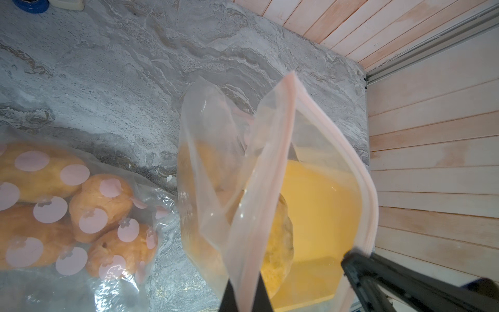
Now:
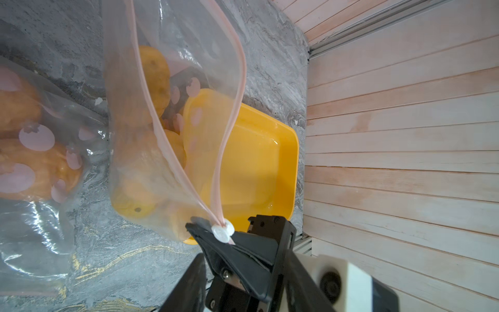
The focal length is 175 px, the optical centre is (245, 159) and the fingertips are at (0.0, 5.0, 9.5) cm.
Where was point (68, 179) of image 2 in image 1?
[147, 258]
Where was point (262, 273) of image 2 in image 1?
out of view
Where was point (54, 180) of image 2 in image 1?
[137, 263]
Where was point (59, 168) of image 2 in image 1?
[141, 251]
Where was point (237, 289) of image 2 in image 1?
out of view
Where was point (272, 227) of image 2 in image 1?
out of view
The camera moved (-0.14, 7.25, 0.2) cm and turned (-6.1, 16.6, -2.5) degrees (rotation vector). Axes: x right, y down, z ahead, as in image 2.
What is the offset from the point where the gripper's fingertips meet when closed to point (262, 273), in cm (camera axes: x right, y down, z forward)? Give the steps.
Same point in image 1: out of view, so can't triangulate
Estimated depth: about 14.7 cm
Right of the camera: about 1.5 cm
Down from the camera: about 9.0 cm
Offset = (right, down, depth) - fingertips = (1.5, 9.0, 14.7) - (0.0, 5.0, 9.5) = (1.5, 4.0, 5.2) cm
Is that point where the fingertips would close? no
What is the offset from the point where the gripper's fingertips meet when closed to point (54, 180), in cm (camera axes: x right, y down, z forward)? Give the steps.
Same point in image 1: (137, 263)
Lens distortion: small, but non-square pixels can throw off triangulation
Estimated depth: about 17.9 cm
Right of the camera: about -19.5 cm
Down from the camera: about 2.0 cm
Offset = (right, down, depth) - fingertips = (-19.5, 2.0, 17.9) - (0.0, 5.0, 9.5) = (-19.5, -3.0, 8.4) cm
Is that point where the fingertips would close? no
